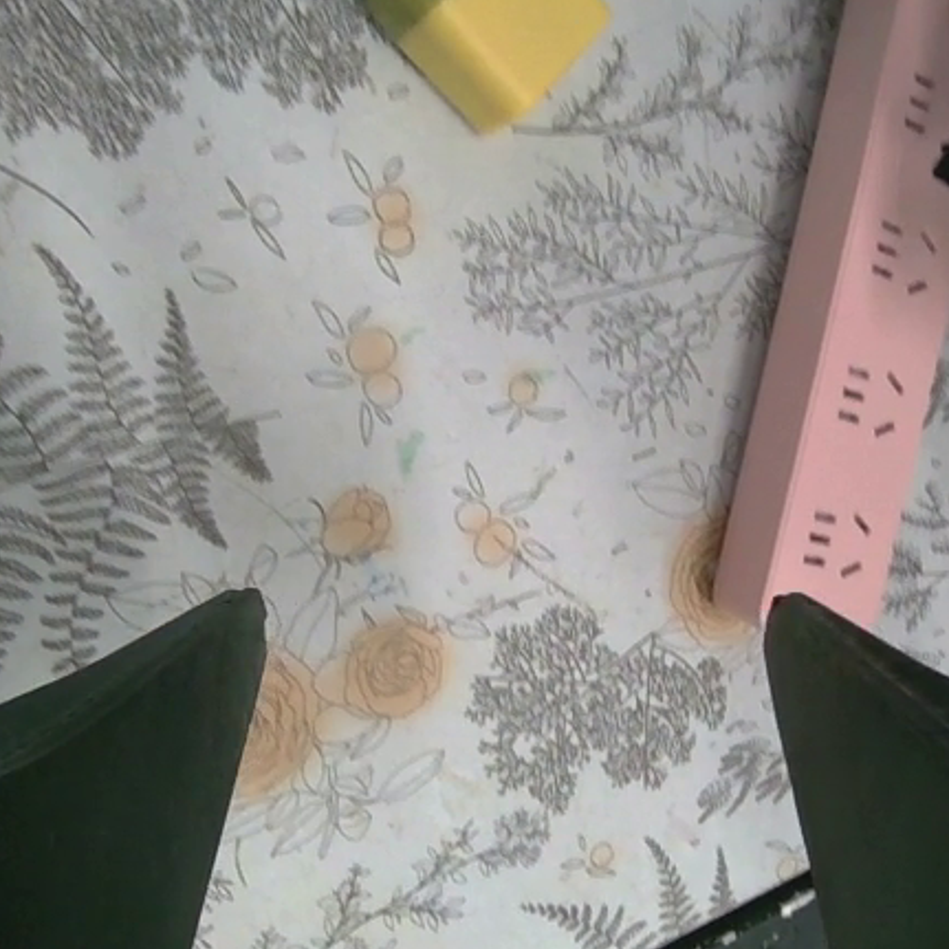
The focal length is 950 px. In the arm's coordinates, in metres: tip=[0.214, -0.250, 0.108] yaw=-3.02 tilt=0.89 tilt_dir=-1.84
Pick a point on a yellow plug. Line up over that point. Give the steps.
Yellow plug: at (489, 18)
Going straight down, the gripper lands at: (349, 540)
Gap right in the image ~ 0.026 m
Gap up in the image ~ 0.123 m
Image right, in the arm's axes = (cos(yaw), sin(yaw)) = (cos(-3.02), sin(-3.02)) = (-0.993, -0.121)
Image up, in the arm's axes = (-sin(yaw), cos(yaw)) = (0.121, -0.993)
Move = gap right * image right + gap up * image up = 0.026 * (-0.993, -0.121) + 0.123 * (0.121, -0.993) = (-0.011, -0.125) m
Target = tip + move = (0.214, -0.250) + (-0.011, -0.125) = (0.203, -0.375) m
Length of the move = sqrt((-0.011)**2 + (-0.125)**2) = 0.125 m
Lined up to begin with (within 0.02 m)? 0.125 >= 0.02, so no
